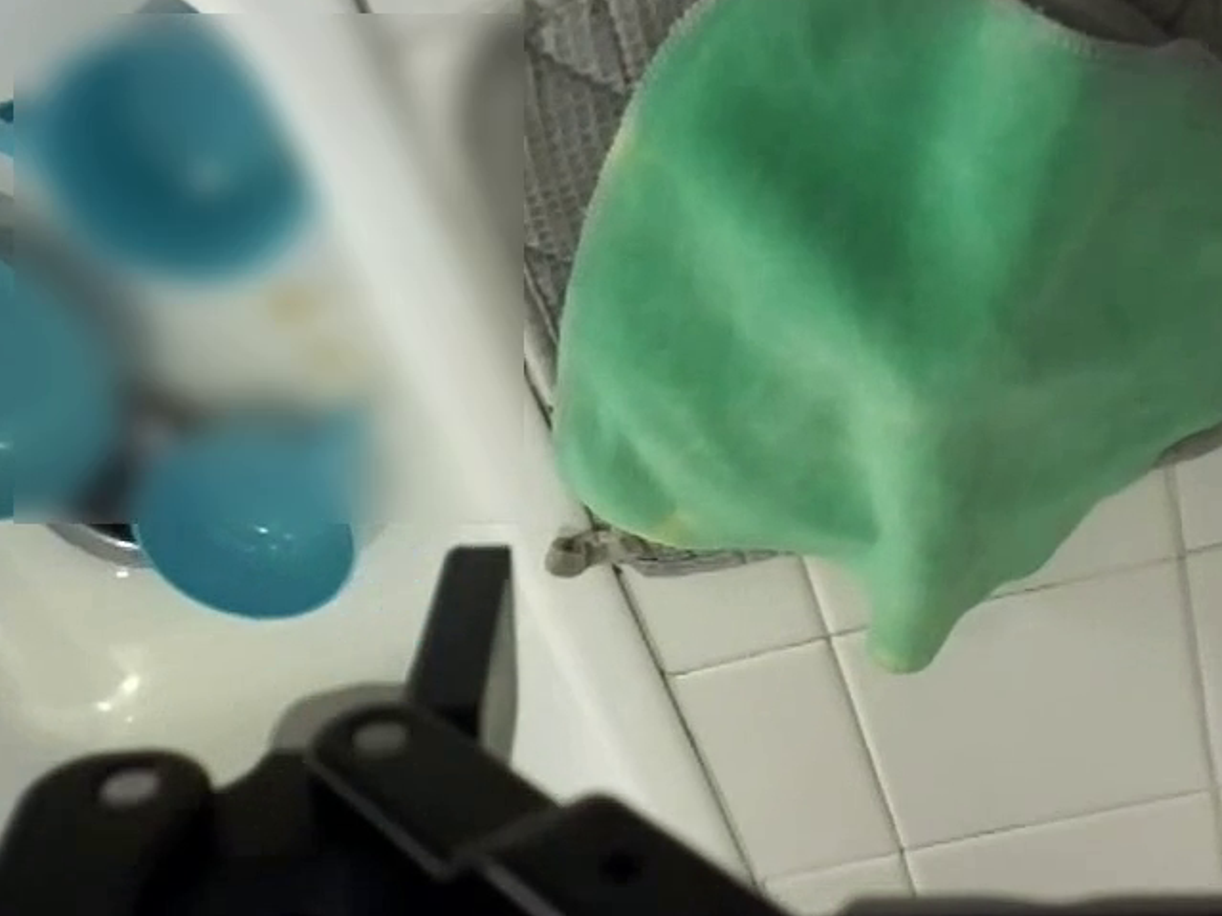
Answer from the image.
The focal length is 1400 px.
Of the green cloth and the blue cup at pixel [146, 140], the one farther from the camera is the blue cup.
The breadth of the green cloth is about 172 millimeters.
